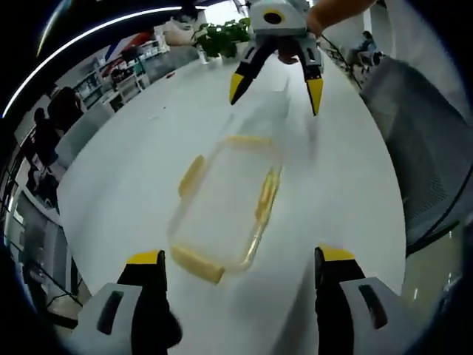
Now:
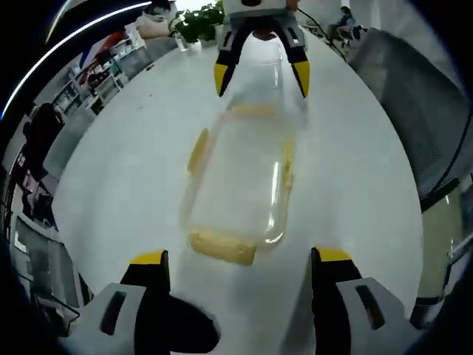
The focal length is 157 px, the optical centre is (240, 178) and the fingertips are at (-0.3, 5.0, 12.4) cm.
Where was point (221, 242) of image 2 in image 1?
[195, 260]
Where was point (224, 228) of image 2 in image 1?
[202, 248]
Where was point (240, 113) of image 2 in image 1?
[238, 143]
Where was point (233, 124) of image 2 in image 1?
[229, 153]
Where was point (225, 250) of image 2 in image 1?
[197, 267]
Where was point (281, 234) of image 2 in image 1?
[247, 262]
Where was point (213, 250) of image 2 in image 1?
[189, 265]
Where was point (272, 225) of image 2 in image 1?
[242, 253]
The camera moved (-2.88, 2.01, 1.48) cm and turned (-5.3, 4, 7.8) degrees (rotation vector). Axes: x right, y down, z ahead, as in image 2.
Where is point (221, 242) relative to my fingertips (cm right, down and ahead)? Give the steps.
In image 1: (195, 260)
Lens distortion: too large to triangulate
Depth by eye: about 13.3 cm
Right of the camera: about -1.7 cm
Down from the camera: about 5.7 cm
From the fingertips = (right, down, depth) - fingertips = (-1.7, 5.7, 13.3) - (-0.3, 5.0, 12.4) = (-1.4, 0.7, 0.9) cm
Would closing now pinch that exact spot? maybe
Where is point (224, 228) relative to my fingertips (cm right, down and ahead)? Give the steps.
In image 1: (202, 248)
Lens distortion: too large to triangulate
Depth by eye: about 15.0 cm
Right of the camera: about -1.6 cm
Down from the camera: about 5.0 cm
From the fingertips = (right, down, depth) - fingertips = (-1.6, 5.0, 15.0) - (-0.3, 5.0, 12.4) = (-1.3, 0.0, 2.6) cm
Would closing now pinch that exact spot? no
